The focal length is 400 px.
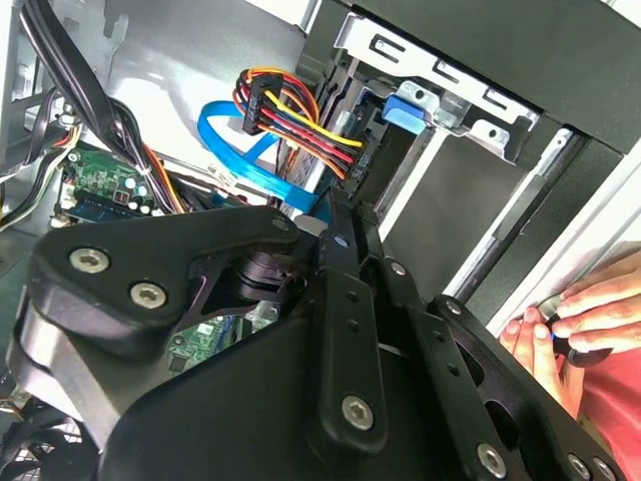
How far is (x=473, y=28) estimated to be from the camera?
0.13 m

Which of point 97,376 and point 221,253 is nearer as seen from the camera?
point 97,376

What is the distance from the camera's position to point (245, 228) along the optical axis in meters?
0.10

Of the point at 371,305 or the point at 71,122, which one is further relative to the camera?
the point at 71,122

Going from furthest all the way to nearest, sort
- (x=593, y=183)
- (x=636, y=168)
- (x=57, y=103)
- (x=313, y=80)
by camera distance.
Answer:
(x=636, y=168), (x=57, y=103), (x=593, y=183), (x=313, y=80)

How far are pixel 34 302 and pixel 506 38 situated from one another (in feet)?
0.49

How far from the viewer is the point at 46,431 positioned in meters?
0.33

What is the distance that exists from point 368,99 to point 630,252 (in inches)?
15.35

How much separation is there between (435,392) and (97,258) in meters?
0.07

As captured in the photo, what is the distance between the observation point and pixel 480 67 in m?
0.13

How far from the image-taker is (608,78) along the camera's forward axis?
139mm

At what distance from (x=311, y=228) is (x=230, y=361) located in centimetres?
6.4

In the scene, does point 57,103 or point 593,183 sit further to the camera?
point 57,103

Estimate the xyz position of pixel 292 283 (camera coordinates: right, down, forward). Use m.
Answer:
(-0.008, 0.013, 0.118)

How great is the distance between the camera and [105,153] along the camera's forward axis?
0.974ft

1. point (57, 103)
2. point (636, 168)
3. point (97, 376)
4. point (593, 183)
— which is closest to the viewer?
point (97, 376)

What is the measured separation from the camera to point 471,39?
5.10 inches

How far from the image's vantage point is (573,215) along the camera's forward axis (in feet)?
0.54

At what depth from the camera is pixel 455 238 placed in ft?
0.75

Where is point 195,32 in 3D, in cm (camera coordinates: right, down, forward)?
(-8.6, -14.3, 27.4)

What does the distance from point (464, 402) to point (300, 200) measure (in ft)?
0.37

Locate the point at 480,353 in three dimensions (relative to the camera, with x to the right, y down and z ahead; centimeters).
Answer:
(4.5, 3.2, 11.0)

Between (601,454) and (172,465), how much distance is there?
91 mm
